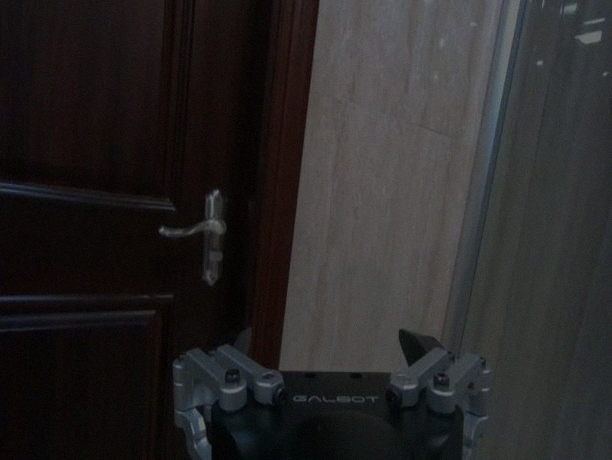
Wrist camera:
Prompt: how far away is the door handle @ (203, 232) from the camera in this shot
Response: 57.7 cm

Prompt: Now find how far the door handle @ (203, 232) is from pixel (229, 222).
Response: 4.9 cm

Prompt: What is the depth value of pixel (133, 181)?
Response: 52.7 cm

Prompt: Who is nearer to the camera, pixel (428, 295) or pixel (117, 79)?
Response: pixel (117, 79)

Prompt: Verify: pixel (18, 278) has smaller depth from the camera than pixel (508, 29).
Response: yes

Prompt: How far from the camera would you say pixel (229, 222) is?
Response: 59.8 cm

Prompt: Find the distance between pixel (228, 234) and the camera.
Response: 59.9 cm

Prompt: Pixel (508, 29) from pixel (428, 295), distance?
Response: 49.6 cm

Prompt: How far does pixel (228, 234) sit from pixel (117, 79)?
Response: 26.2 cm

